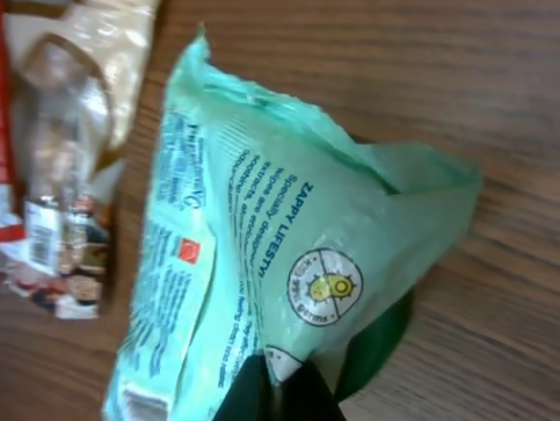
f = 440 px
Question: For this image, determine the depth of the spot at (479, 275).
Answer: The estimated depth of the spot at (479, 275) from the camera is 179 mm.

Question: Which of the spot at (280, 397) or the spot at (343, 406) is the shorter distance from the camera?
Answer: Measured from the camera, the closer of the spot at (280, 397) and the spot at (343, 406) is the spot at (280, 397).

Question: Compared to the spot at (472, 162), how much farther from the lens is the spot at (31, 18)?
Answer: Subtracting the depth of the spot at (472, 162) from that of the spot at (31, 18) gives 69 mm.

Question: please estimate depth for the spot at (406, 378)
Answer: The picture puts the spot at (406, 378) at a depth of 196 mm.

Question: How far away does the spot at (464, 269) sit from the point where this was shot?
Answer: The depth at the spot at (464, 269) is 182 mm.

Question: The spot at (406, 378) and the spot at (472, 162): distance?
Answer: The real-world distance between the spot at (406, 378) and the spot at (472, 162) is approximately 99 mm.

